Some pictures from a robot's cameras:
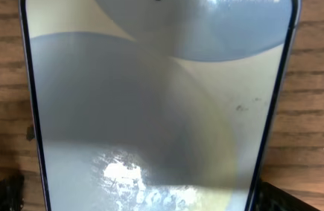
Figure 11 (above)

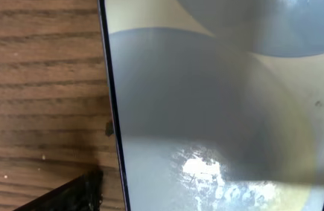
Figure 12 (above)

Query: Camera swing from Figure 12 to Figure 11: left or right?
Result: right
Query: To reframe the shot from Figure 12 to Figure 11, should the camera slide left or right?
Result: right
